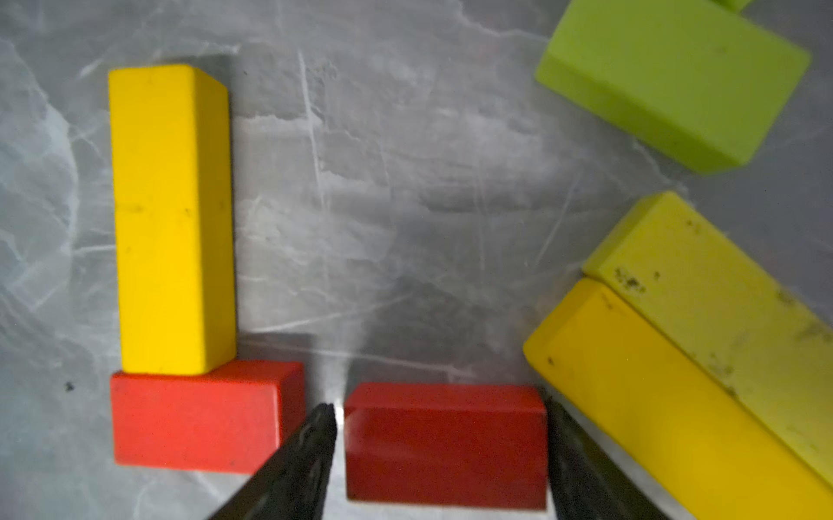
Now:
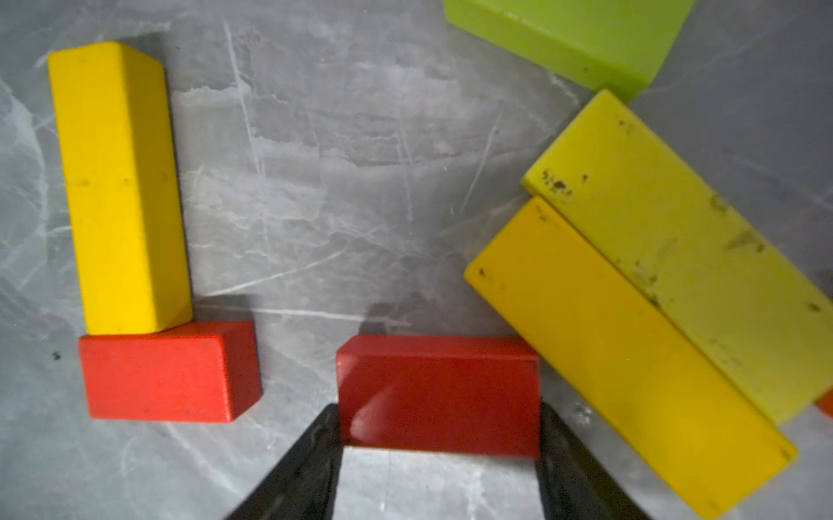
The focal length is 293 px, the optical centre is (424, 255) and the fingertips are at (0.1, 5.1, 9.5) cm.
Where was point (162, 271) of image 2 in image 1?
[213, 307]
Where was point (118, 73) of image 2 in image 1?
[188, 99]
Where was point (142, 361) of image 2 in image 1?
[185, 404]
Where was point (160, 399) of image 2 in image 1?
[201, 447]
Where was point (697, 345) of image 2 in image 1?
[775, 433]
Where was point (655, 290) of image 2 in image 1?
[732, 382]
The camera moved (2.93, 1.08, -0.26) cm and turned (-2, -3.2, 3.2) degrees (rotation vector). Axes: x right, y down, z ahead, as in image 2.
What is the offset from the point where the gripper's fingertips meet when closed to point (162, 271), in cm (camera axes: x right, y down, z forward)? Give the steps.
Same point in image 1: (213, 307)
Lens distortion: small
Without the rotation = (213, 307) rotated by (2, 3.2, -3.2) degrees = (241, 306)
Parallax in x = 241 - 162 = 79 px
Pixels from centre = 241 - 424 = -183 px
Depth = (focal length · move right - pixels from centre · move ahead) / parallax = (293 · 2.93 - (-183) · (-0.26)) / 79 = (858.49 - 47.58) / 79 = 810.91 / 79 = 10.3 cm
Right of the camera = (x - centre x) · depth / focal length = (162 - 424) · 10.3 / 293 = -9.2 cm
Down from the camera = (y - centre y) · depth / focal length = (271 - 255) · 10.3 / 293 = 0.6 cm
From the fingertips = (right, down, depth) - fingertips = (-9.2, 0.6, 10.3) - (0.1, 5.1, 9.5) = (-9.3, -4.5, 0.8) cm
Would the fingertips close on that exact spot? no
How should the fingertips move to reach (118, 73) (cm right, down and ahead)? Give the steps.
Same point in image 1: (188, 99)
Lens distortion: small
Without the rotation = (188, 99) rotated by (2, 3.2, -3.2) degrees = (202, 105)
Parallax in x = 202 - 118 = 84 px
Pixels from centre = 202 - 424 = -222 px
Depth = (focal length · move right - pixels from centre · move ahead) / parallax = (293 · 2.93 - (-222) · (-0.26)) / 84 = (858.49 - 57.72) / 84 = 800.77 / 84 = 9.5 cm
Right of the camera ≈ -10.0 cm
Down from the camera ≈ -5.5 cm
From the fingertips = (right, down, depth) - fingertips = (-10.0, -5.5, 9.5) - (0.1, 5.1, 9.5) = (-10.1, -10.6, 0.0) cm
Would the fingertips close on that exact spot? no
